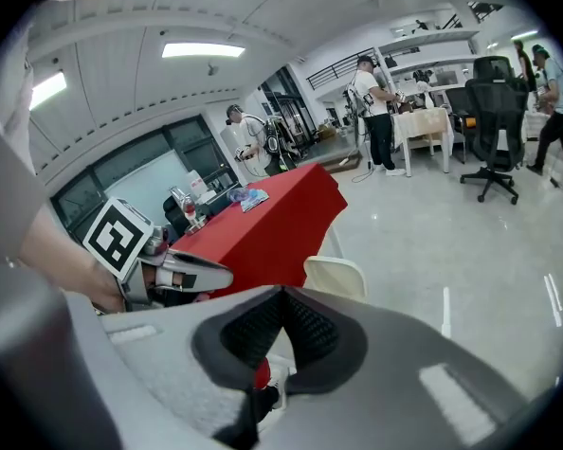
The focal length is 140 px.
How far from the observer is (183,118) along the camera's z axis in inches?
102.32

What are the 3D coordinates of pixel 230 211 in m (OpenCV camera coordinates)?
(-0.227, -0.058, 0.620)

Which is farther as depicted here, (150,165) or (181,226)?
(150,165)

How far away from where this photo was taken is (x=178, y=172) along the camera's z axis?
8.906 ft

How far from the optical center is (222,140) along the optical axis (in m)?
3.115

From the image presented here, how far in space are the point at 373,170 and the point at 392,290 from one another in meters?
2.018

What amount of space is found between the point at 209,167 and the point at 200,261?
3.746 metres

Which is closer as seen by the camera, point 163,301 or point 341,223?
point 163,301

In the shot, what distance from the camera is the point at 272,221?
417 millimetres

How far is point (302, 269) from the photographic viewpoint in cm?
50.3

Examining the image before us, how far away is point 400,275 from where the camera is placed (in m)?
0.776

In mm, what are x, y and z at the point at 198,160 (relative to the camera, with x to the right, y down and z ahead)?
(-2016, -1538, 2997)

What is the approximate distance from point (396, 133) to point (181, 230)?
314.2 cm

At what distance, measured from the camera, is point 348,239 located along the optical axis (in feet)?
4.133

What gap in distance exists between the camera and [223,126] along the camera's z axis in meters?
3.055

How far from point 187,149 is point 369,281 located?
4.061 meters

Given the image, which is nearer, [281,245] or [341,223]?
[281,245]

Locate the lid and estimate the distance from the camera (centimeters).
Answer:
(336, 277), 40.0 centimeters
